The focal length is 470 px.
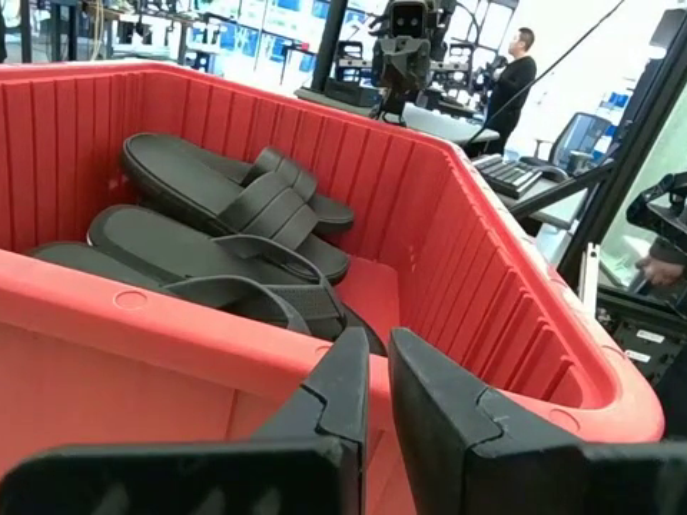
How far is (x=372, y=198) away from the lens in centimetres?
66.3

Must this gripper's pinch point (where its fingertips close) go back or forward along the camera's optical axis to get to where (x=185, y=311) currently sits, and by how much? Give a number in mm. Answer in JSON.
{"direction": "forward", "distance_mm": 34}

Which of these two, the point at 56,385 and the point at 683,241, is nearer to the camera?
the point at 56,385

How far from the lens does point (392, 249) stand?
0.684 metres

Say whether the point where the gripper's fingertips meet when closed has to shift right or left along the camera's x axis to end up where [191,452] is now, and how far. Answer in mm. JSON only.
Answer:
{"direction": "left", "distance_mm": 20}

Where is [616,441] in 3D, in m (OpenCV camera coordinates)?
(0.084, 0.057, 0.143)

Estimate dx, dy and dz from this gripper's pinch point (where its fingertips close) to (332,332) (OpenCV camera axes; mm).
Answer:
(-18, 46, 298)

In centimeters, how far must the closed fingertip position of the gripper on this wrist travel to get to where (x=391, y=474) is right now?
7.0

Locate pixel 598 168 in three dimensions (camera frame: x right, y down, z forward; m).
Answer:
(0.400, -0.140, 0.732)

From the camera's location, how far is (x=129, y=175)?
0.485 m

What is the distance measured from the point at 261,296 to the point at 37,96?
274mm

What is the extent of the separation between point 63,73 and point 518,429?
508mm

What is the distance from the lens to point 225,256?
437 millimetres

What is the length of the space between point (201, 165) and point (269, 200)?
119 mm

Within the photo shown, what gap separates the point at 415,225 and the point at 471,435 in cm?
59.2

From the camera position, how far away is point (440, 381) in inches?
3.04

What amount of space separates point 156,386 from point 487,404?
0.116 metres

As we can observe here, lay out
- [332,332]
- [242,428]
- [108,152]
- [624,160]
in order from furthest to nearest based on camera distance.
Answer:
[624,160] → [108,152] → [332,332] → [242,428]

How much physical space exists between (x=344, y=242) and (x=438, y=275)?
0.262 metres

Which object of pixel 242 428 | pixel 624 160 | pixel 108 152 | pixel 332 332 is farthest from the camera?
pixel 624 160

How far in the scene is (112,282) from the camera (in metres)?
0.148

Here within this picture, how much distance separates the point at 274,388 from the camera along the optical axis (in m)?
0.136

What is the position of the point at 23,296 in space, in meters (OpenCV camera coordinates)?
(-0.095, 0.012, 0.134)

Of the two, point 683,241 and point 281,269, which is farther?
point 683,241

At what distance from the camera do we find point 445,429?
0.067 m

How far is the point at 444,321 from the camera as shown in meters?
0.382
